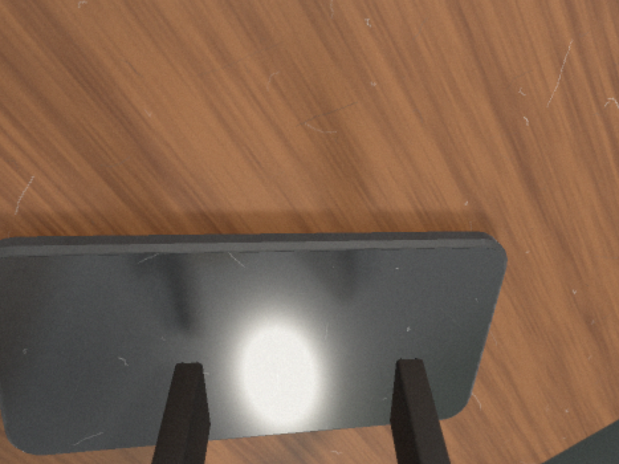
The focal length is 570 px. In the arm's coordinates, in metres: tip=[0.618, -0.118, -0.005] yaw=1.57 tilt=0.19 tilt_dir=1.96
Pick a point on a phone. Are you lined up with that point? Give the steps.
Phone: pixel (236, 317)
Spot straight below the gripper: (285, 334)
Offset right in the image ≈ -0.014 m
Offset up in the image ≈ 0.008 m
Image right, in the arm's axes = (cos(yaw), sin(yaw)) = (cos(1.57), sin(1.57)) = (0.001, 1.000)
Image up, in the arm's axes = (-sin(yaw), cos(yaw)) = (-1.000, 0.001)
Move = offset right × image right + offset up × image up = -0.014 × (0.001, 1.000) + 0.008 × (-1.000, 0.001) = (-0.008, -0.014) m
New position = tip + move = (0.618, -0.118) + (-0.008, -0.014) = (0.610, -0.132) m
Length of the move = √((-0.008)² + (-0.014)²) = 0.016 m
Lined up (within 0.02 m)? 0.016 < 0.02, so yes
